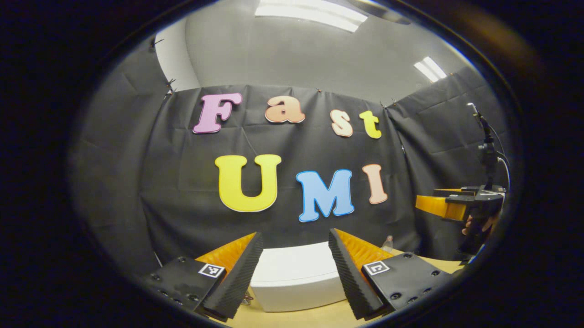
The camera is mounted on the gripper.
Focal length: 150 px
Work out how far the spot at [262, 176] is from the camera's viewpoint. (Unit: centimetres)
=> 72.5 centimetres
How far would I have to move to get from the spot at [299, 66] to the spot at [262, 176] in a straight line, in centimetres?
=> 188.9 centimetres
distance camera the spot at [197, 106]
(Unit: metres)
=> 0.715 metres
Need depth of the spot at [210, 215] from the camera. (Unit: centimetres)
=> 59.4 centimetres
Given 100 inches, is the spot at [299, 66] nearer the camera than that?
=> yes
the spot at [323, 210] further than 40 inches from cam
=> no
